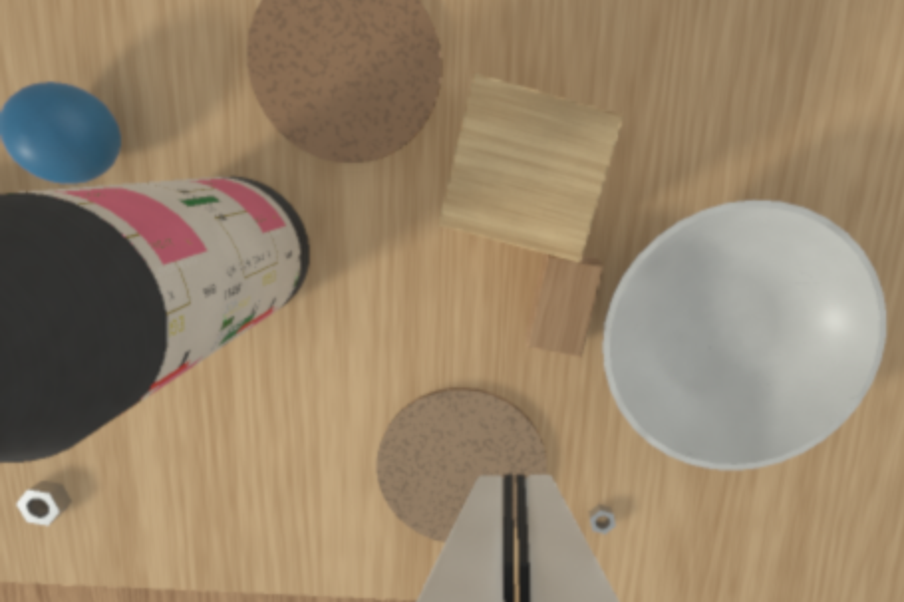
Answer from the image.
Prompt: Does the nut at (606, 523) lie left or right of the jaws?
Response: Right.

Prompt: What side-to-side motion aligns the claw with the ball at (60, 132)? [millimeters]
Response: Left 184 millimeters.

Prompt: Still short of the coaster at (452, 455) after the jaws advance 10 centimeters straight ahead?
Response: Yes.

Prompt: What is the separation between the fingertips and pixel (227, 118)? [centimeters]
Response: 23.2 centimeters.

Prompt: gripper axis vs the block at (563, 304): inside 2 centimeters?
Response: No.

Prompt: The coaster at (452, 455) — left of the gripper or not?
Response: Yes.

